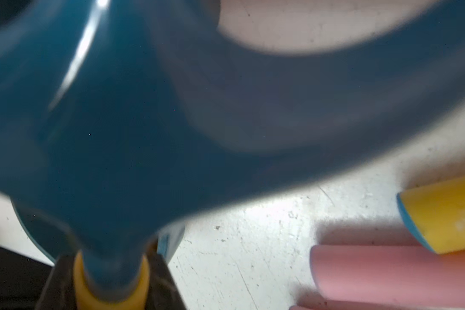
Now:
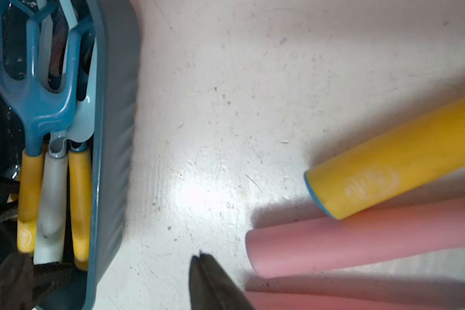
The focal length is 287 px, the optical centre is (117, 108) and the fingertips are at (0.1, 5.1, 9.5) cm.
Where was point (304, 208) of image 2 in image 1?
[386, 231]
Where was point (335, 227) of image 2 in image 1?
[431, 260]
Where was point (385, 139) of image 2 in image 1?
out of view
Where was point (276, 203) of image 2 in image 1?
[350, 220]
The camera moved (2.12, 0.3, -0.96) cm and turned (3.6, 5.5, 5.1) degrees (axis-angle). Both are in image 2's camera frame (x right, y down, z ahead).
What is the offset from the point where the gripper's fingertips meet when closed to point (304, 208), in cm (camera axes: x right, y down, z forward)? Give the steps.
In image 1: (386, 231)
Lens distortion: small
Corrected for the turn = (386, 231) rotated by (-3.6, -5.5, -5.1) degrees = (354, 220)
Parallax in x = 354 − 304 = 50 px
Pixels from centre = 354 − 117 = 237 px
Depth = (focal length × move right − pixels from centre × move ahead) ÷ parallax = (287 × 2.12 − 237 × (-0.96)) ÷ 50 = (608.44 − (-227.52)) ÷ 50 = 835.96 ÷ 50 = 16.7 cm
Right of the camera ≈ 11.0 cm
Down from the camera ≈ 5.4 cm
From the fingertips = (right, down, depth) − fingertips = (11.0, 5.4, 16.7) − (0.1, 5.1, 9.5) = (10.9, 0.3, 7.2) cm
Between the fingers? no
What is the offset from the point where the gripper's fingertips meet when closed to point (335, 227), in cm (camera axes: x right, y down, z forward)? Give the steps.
In image 1: (431, 260)
Lens distortion: small
Corrected for the turn = (431, 260) rotated by (-3.6, -5.5, -5.1) degrees = (396, 242)
Parallax in x = 396 − 335 = 61 px
Pixels from centre = 396 − 117 = 279 px
Depth = (focal length × move right − pixels from centre × move ahead) ÷ parallax = (287 × 2.12 − 279 × (-0.96)) ÷ 61 = (608.44 − (-267.84)) ÷ 61 = 876.28 ÷ 61 = 14.4 cm
Right of the camera ≈ 11.0 cm
Down from the camera ≈ 5.6 cm
From the fingertips = (right, down, depth) − fingertips = (11.0, 5.6, 14.4) − (0.1, 5.1, 9.5) = (10.9, 0.5, 4.9) cm
Between the fingers? no
